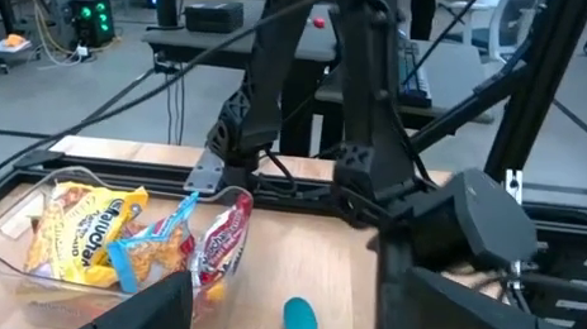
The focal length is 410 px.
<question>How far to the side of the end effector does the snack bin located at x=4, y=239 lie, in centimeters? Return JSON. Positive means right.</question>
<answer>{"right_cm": -26.5}</answer>
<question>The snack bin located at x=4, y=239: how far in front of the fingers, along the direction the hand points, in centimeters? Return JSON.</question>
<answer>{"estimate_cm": 27.7}</answer>
